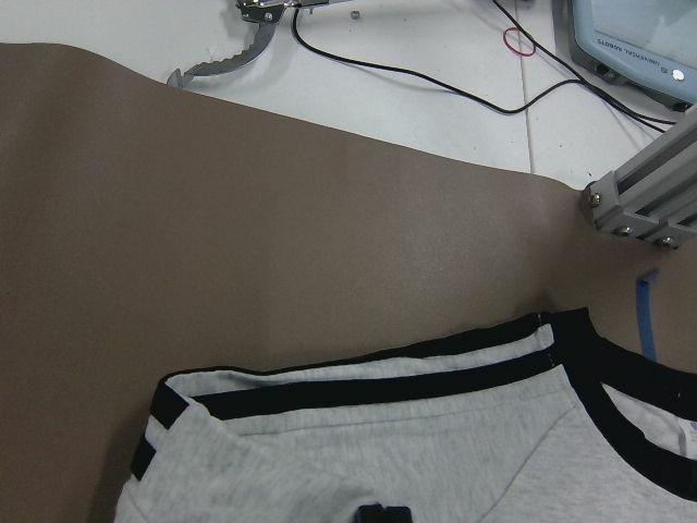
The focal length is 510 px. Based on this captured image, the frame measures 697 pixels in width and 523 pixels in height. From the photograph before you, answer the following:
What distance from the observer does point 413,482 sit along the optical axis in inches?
9.18

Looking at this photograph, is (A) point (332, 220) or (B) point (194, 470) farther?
(A) point (332, 220)

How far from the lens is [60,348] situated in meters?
0.217

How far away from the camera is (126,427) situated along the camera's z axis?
0.212 m

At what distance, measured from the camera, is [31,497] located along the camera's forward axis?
193mm

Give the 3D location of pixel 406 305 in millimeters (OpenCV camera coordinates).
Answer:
(31, 22, 273)

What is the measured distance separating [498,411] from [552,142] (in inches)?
13.82

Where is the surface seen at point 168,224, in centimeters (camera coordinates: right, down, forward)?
(-9.0, -2.0, 25.4)

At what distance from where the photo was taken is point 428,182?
12.22 inches

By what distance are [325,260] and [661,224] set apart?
8.53 inches

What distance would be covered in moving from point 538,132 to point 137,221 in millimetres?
415

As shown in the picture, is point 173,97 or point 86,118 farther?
point 173,97

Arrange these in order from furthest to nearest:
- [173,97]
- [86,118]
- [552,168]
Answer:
[552,168] → [173,97] → [86,118]

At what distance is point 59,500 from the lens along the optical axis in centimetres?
19.5

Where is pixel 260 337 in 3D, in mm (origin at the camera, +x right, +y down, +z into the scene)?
(-42, 35, 244)

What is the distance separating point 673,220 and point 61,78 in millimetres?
364

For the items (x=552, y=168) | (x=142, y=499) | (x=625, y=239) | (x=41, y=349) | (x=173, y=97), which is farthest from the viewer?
(x=552, y=168)

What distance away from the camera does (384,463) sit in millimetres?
234

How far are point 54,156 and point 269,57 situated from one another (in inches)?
10.12

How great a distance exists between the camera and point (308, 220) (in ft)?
0.909

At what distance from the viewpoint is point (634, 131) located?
1.828 ft

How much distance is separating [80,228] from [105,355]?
0.210ft

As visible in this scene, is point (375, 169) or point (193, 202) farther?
point (375, 169)
